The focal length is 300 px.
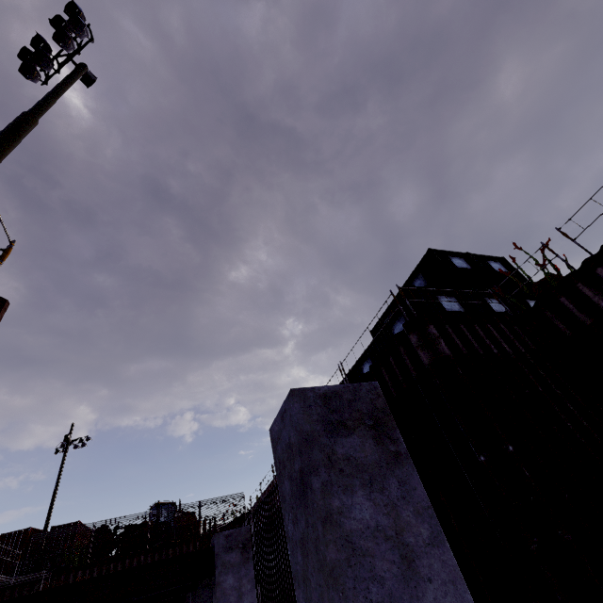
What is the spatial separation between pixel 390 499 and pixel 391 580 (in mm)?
303

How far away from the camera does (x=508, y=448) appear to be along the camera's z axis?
549 centimetres

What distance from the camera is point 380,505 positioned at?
4.80ft

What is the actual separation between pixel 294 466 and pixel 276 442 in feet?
1.13

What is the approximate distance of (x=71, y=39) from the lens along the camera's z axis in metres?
9.83

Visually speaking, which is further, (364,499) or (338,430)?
(338,430)

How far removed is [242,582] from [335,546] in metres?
5.02

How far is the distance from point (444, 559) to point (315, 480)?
0.67 metres

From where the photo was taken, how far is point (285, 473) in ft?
5.96

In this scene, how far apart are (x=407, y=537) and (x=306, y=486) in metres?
0.51

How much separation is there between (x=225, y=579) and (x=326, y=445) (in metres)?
5.01

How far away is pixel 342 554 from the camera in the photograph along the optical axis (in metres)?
1.29

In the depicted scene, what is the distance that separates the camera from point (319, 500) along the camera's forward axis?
140 cm

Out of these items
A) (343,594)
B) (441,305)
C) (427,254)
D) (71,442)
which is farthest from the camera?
(71,442)

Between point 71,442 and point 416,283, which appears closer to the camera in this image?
point 416,283

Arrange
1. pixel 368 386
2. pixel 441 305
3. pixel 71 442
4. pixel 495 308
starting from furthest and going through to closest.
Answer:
pixel 71 442 → pixel 495 308 → pixel 441 305 → pixel 368 386

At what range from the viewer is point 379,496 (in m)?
1.49

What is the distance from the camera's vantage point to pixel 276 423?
200 cm

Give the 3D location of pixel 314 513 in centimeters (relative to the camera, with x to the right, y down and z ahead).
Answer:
(6, 99, 142)

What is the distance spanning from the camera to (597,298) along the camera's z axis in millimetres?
7242

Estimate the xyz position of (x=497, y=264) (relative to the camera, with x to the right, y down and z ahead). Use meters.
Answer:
(9.47, -1.80, 14.61)

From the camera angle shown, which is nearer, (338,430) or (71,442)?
(338,430)

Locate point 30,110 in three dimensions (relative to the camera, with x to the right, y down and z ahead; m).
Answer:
(-6.78, -4.78, 7.55)
